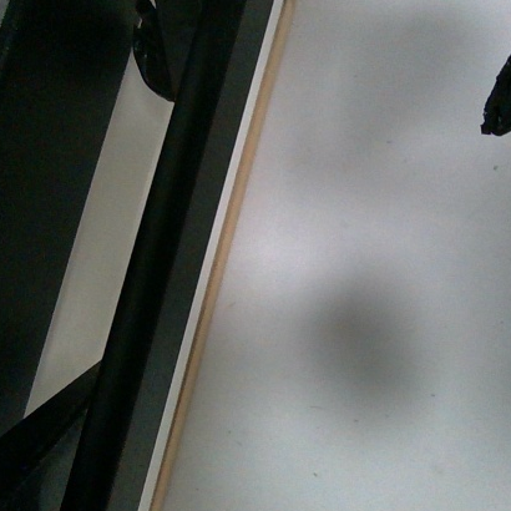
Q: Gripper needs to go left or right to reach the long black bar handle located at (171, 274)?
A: left
